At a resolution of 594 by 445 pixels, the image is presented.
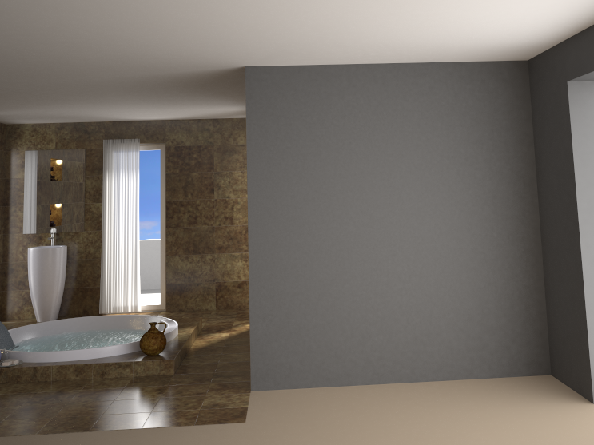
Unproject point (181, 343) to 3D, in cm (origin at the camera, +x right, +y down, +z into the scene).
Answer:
(-107, 109, 680)

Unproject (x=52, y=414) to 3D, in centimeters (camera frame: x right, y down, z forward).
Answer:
(-170, 131, 524)

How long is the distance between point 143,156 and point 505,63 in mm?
20329

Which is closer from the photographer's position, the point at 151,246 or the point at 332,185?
the point at 332,185

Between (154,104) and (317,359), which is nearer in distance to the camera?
(317,359)

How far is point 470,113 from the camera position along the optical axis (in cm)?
550

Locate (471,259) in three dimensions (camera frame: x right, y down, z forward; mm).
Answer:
(1382, 285, 5553)

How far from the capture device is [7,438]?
15.7 ft

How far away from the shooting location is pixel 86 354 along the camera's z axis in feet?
20.7

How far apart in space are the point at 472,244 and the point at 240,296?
444 cm

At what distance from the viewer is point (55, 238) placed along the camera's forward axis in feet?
30.5

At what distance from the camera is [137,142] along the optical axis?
9224mm

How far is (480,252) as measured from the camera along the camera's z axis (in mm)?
5554

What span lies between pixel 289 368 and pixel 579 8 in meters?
3.37

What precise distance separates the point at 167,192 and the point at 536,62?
214 inches

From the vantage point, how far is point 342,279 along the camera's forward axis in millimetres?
5542

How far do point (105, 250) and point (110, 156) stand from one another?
1209 millimetres

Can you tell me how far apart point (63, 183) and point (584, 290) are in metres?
6.78

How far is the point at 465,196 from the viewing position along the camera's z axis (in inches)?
218

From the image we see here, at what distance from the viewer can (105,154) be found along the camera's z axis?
9.23 metres

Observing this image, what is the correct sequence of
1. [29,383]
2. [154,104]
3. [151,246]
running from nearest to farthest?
1. [29,383]
2. [154,104]
3. [151,246]

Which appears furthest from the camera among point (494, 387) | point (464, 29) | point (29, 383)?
point (29, 383)

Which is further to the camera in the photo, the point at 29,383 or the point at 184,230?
the point at 184,230
